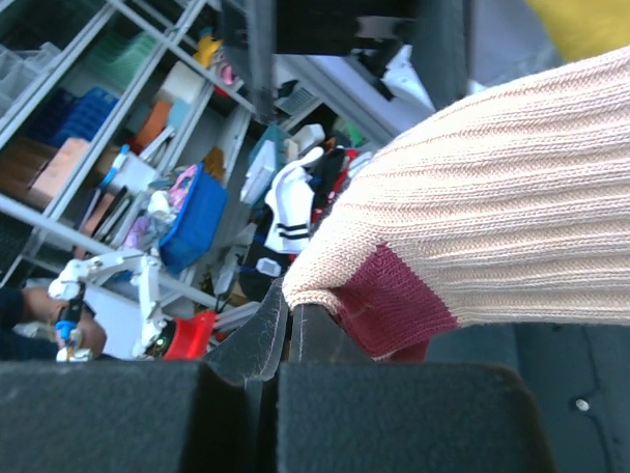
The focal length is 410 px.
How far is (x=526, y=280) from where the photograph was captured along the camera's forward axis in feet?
0.372

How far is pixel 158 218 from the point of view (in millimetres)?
1692

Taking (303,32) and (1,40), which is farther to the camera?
(1,40)

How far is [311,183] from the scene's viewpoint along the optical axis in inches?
31.40

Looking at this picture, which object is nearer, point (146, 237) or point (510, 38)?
point (510, 38)

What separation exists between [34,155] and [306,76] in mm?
1733

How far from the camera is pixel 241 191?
2.218m

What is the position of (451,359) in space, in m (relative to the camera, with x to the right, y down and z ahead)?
(0.148, 0.133, 0.441)

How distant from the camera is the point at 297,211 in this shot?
2.542 feet

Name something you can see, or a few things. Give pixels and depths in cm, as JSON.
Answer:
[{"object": "sock", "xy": [517, 243], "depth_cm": 10.8}]

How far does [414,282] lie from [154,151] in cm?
220.0

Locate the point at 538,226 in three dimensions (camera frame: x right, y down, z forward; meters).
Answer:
(0.058, -0.003, 0.106)

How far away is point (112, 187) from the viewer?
185.8 centimetres

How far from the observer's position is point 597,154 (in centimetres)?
9.9

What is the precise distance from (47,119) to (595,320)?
228.8 centimetres

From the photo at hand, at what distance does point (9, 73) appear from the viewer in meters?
1.716

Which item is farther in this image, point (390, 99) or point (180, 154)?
point (180, 154)

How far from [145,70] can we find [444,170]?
2.422 meters
